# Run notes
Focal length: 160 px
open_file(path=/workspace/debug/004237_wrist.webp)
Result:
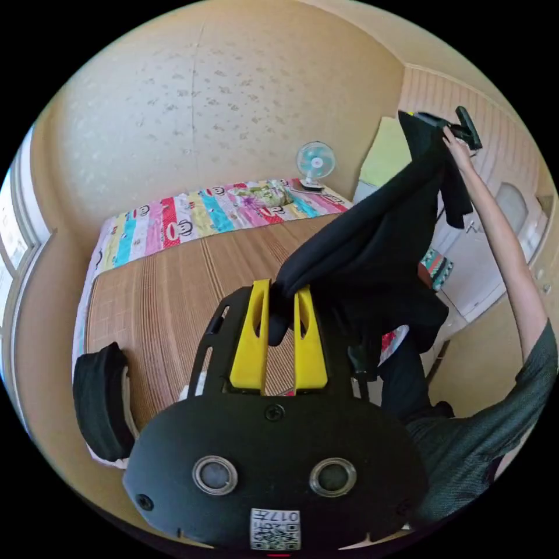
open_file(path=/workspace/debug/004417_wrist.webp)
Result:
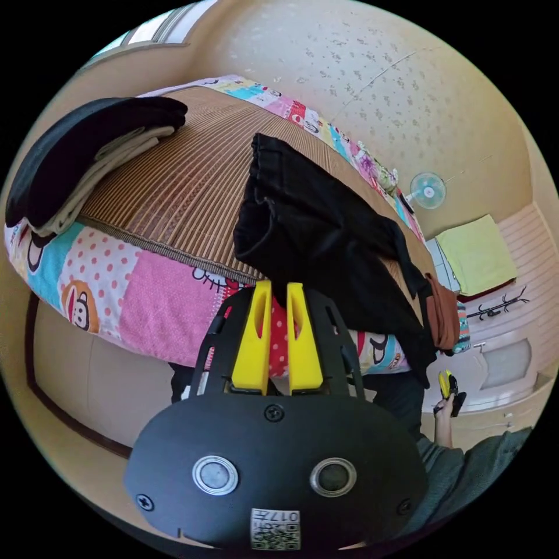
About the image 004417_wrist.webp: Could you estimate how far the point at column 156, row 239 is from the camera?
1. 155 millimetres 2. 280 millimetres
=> 1. 155 millimetres
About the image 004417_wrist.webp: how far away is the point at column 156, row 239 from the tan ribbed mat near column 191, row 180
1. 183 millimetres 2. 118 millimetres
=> 2. 118 millimetres
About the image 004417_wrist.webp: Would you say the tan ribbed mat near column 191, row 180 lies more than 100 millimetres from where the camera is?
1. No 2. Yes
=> 2. Yes
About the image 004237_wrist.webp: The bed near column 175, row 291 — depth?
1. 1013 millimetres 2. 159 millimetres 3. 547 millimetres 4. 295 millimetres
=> 3. 547 millimetres
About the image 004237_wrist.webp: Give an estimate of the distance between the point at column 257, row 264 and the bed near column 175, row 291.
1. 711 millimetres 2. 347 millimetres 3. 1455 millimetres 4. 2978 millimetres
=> 2. 347 millimetres
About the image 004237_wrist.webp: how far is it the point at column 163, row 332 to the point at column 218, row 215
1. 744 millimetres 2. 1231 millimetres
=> 1. 744 millimetres
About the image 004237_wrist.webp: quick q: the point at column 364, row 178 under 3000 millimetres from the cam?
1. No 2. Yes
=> 2. Yes
